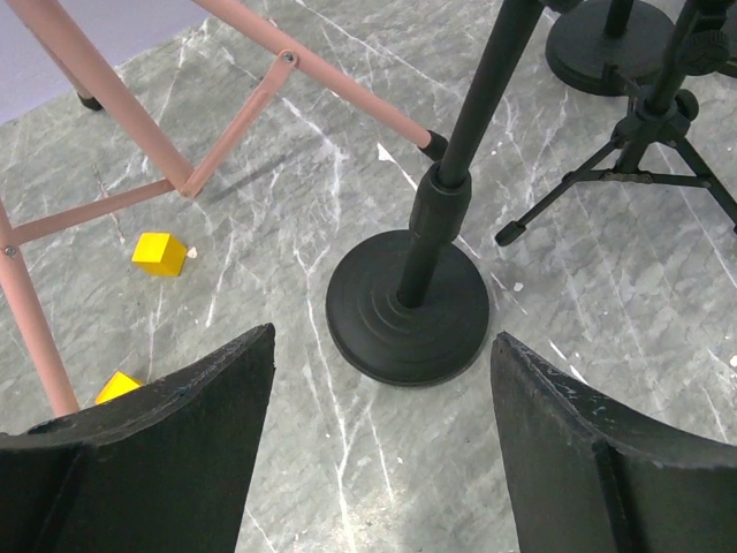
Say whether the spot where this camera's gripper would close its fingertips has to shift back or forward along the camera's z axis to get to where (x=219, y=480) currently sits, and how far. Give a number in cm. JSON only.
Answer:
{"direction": "back", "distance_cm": 4.3}

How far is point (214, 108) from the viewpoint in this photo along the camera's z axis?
0.486 meters

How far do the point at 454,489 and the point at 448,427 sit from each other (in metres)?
0.036

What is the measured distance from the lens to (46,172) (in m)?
0.488

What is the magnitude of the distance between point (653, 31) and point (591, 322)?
10.67 inches

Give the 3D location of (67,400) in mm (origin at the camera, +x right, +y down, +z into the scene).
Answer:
(-190, 78, 325)

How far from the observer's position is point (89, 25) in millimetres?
512

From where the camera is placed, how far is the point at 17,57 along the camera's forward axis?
0.501m

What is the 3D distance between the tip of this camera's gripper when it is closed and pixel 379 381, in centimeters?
18.9

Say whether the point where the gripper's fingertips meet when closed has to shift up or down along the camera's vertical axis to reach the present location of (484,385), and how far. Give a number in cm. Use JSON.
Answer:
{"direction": "down", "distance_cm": 5.3}

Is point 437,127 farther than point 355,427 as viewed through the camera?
Yes

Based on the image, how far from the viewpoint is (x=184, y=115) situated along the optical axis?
489 millimetres

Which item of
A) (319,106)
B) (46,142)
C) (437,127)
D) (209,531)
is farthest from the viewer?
(46,142)

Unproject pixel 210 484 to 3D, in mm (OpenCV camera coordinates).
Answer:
(-32, 42, 102)

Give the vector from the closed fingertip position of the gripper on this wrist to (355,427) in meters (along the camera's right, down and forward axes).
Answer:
(-0.013, 0.081, 0.177)

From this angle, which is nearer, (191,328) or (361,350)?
(361,350)

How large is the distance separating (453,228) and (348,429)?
0.169 meters

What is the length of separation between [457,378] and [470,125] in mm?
198

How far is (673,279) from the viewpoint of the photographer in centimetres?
32.7

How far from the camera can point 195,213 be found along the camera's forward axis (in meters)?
0.432

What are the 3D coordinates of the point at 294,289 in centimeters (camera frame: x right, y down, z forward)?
(-5.5, 1.0, 38.1)

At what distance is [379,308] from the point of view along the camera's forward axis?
1.091 ft

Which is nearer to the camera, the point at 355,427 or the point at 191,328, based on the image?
the point at 355,427

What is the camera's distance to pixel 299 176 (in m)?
0.429

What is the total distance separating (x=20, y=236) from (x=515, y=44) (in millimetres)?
283

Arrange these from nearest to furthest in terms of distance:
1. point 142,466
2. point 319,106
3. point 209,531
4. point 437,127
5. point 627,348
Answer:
point 142,466 → point 209,531 → point 627,348 → point 437,127 → point 319,106
